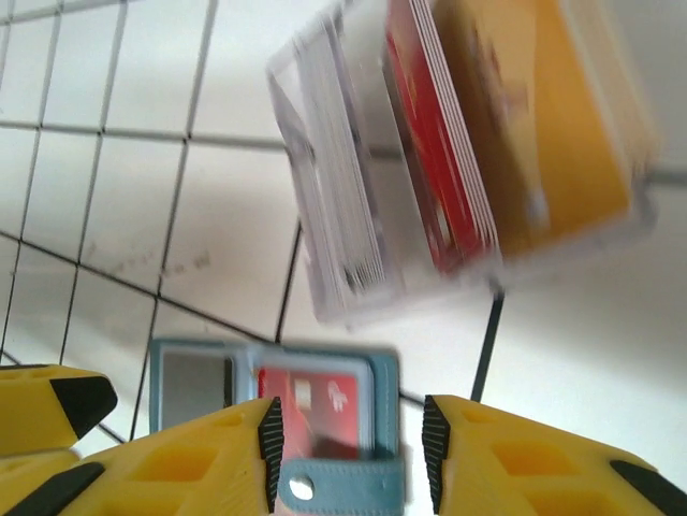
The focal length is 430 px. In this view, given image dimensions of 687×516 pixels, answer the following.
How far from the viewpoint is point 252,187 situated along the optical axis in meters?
0.23

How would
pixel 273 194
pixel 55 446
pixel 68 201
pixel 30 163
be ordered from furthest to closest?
1. pixel 30 163
2. pixel 68 201
3. pixel 273 194
4. pixel 55 446

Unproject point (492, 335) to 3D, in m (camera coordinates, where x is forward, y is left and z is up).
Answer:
(0.161, -0.057, -0.028)

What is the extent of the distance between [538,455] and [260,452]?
5.0 cm

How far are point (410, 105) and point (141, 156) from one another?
0.22 meters

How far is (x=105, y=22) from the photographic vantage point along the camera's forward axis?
32.0 cm

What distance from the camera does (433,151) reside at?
4.77 inches

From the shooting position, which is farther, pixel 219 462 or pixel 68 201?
pixel 68 201

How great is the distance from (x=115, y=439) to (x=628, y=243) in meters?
0.31

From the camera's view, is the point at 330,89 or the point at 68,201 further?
the point at 68,201

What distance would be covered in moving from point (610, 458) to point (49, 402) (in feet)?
0.65

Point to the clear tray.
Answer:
(462,151)

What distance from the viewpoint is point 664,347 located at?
0.439ft

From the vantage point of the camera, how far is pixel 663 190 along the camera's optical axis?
136mm

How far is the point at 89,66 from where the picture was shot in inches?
12.91

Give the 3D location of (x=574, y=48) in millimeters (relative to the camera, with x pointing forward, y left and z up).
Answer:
(90, -49, 46)

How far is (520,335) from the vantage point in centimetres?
15.6

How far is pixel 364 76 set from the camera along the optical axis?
198 millimetres
